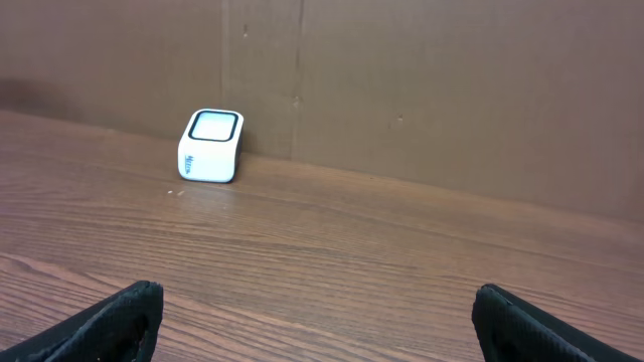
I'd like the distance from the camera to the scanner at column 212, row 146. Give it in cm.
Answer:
51.8 centimeters
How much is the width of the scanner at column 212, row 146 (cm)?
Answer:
9.2 centimeters
